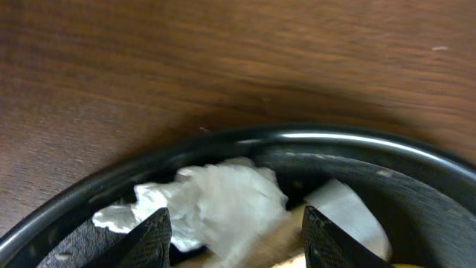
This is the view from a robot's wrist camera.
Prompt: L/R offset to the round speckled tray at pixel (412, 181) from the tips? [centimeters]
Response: 9.1 to the right

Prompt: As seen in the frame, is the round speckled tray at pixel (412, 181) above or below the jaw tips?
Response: above

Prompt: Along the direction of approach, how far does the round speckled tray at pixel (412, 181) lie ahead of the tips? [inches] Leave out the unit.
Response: 1.2

